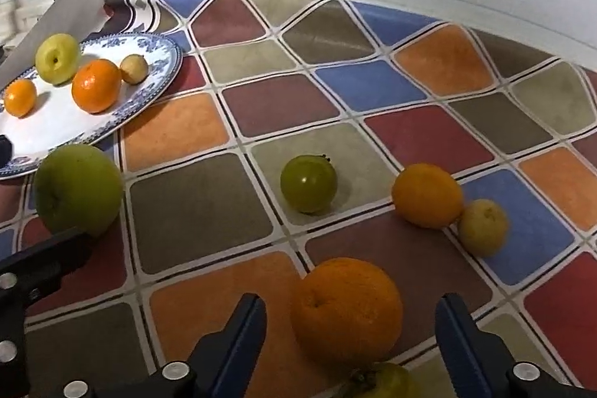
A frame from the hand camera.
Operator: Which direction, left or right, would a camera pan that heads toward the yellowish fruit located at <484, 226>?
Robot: right
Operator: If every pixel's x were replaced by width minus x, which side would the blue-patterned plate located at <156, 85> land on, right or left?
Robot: right
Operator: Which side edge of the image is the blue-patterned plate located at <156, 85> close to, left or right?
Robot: left
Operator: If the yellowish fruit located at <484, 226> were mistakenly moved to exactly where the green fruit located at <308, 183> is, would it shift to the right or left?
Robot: left
